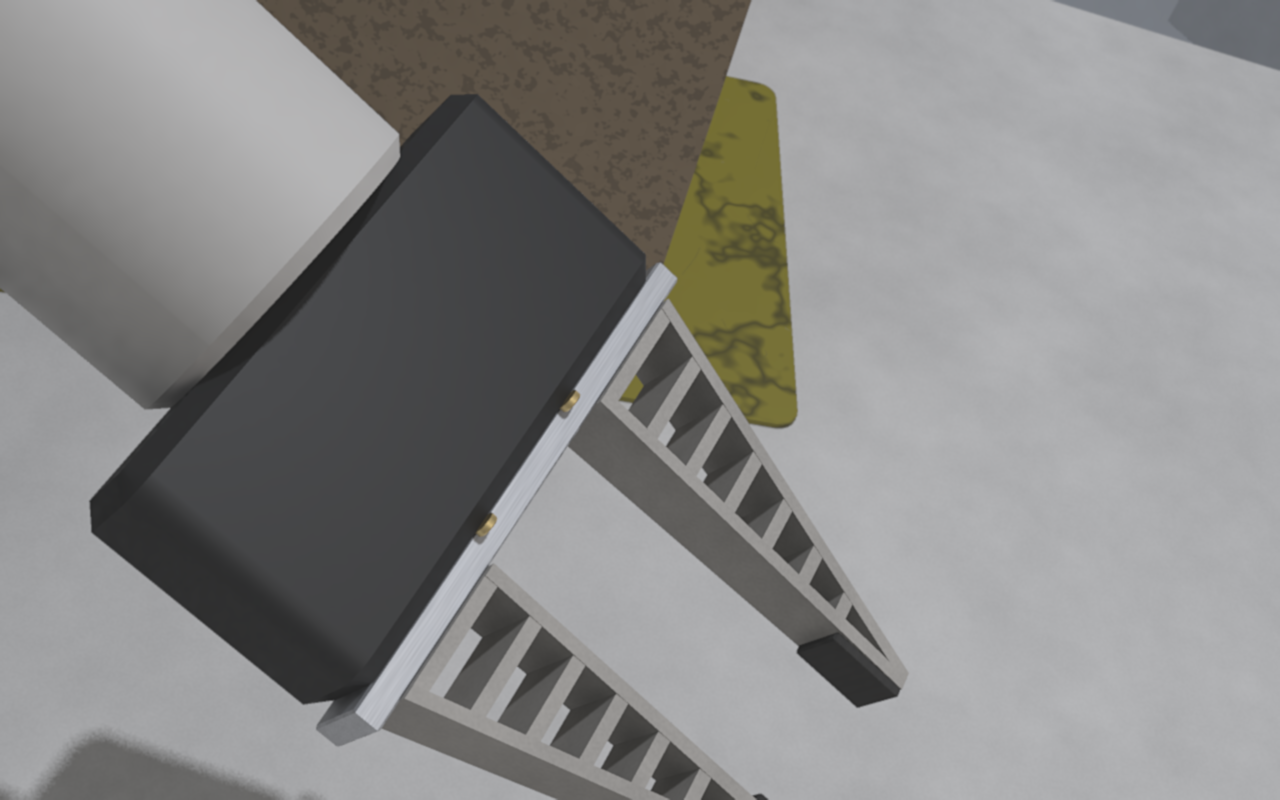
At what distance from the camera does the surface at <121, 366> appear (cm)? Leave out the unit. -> 29.7
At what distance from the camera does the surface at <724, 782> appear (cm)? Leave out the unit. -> 32.8
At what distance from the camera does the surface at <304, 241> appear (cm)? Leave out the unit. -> 28.6
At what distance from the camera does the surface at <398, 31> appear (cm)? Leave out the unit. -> 51.3
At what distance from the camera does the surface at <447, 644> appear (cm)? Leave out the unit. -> 30.2
